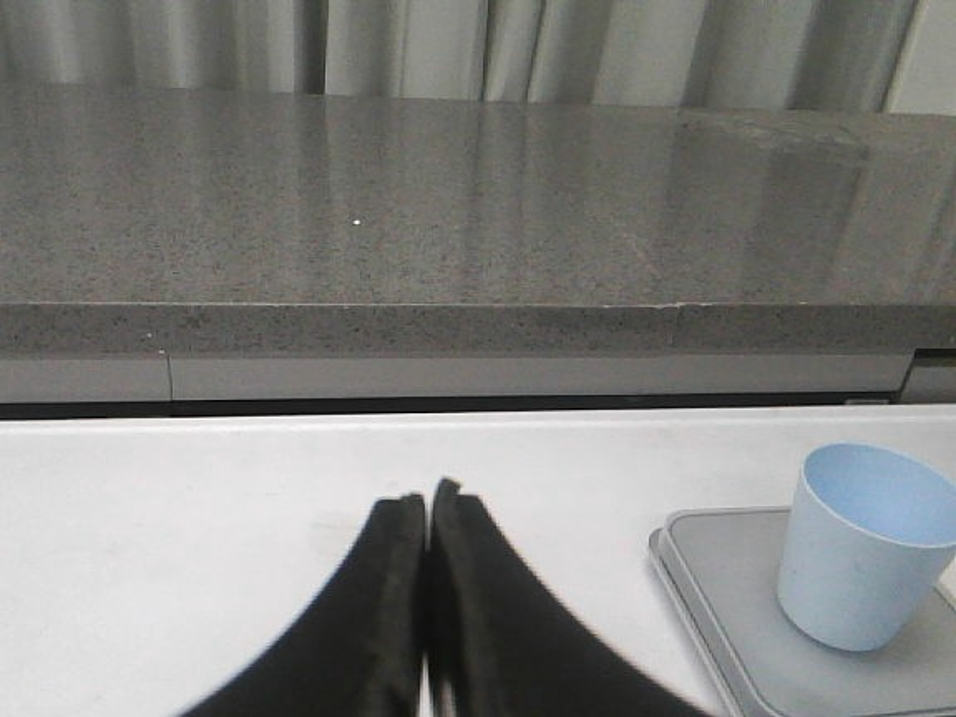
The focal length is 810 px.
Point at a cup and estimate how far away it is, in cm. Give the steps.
Pixel: (873, 513)
Edges: (846, 650), (891, 451)
Apparent size = √((891 - 846)² + (650 - 451)²) = 204 px
Physical size ≈ 10.1 cm
Distance from the camera = focal length × physical size / apparent size = 810 × 10.1 / 204 = 40.1 cm
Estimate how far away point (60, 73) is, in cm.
108.0
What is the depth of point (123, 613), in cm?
44.8
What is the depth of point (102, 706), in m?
0.399
